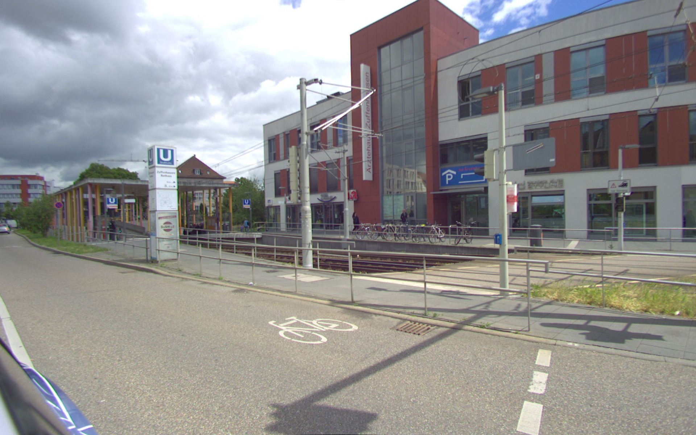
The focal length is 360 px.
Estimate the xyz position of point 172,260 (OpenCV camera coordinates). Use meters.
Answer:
(-6.06, 1.53, 12.87)

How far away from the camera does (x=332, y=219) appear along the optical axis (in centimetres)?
3412

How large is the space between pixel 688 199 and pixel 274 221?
114 feet

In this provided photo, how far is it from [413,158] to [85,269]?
20.6 metres

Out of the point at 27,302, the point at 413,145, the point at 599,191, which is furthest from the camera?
the point at 413,145

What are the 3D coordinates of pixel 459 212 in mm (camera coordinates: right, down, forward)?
(8890, -237, 27478)

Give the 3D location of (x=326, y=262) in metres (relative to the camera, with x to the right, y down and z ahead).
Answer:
(-0.69, 2.01, 15.95)

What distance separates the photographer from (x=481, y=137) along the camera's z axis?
23.5 metres

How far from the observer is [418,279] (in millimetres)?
9675

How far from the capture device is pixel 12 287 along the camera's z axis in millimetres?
9063

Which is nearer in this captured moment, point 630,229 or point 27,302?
point 27,302

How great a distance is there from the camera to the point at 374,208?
28.9m

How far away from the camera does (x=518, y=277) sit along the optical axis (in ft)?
31.6

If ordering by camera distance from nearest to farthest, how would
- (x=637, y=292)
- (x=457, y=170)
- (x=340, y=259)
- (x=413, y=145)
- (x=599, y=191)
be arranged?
(x=637, y=292), (x=340, y=259), (x=599, y=191), (x=457, y=170), (x=413, y=145)

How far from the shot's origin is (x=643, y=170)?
739 inches

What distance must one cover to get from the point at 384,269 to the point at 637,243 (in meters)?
13.9

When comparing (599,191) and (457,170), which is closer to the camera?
(599,191)

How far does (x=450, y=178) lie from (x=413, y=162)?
9.65 ft

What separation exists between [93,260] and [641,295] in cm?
1795

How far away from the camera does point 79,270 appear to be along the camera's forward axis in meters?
12.6

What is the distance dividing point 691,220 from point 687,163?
4.48 metres

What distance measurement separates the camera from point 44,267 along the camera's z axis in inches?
545

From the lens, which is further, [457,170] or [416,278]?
[457,170]
